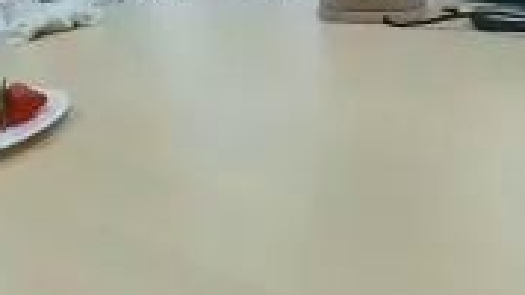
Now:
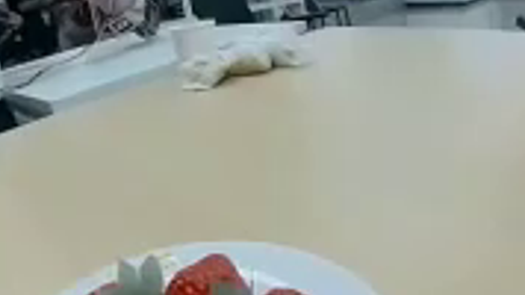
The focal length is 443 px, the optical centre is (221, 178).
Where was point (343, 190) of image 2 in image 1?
[78, 74]
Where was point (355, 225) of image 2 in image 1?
[76, 84]
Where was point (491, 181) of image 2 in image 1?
[154, 62]
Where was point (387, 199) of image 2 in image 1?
[97, 74]
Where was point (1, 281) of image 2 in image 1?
out of view
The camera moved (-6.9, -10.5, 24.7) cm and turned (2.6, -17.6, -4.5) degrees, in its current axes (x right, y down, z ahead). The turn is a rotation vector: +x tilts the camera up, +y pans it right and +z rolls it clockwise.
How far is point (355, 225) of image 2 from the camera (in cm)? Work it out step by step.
Match in image 1: (76, 84)
Lens distortion: too large to triangulate
Depth by eye ~ 21.7 cm
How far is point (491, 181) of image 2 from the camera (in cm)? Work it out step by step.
Match in image 1: (154, 62)
Lens distortion: too large to triangulate
Depth by eye ~ 22.8 cm
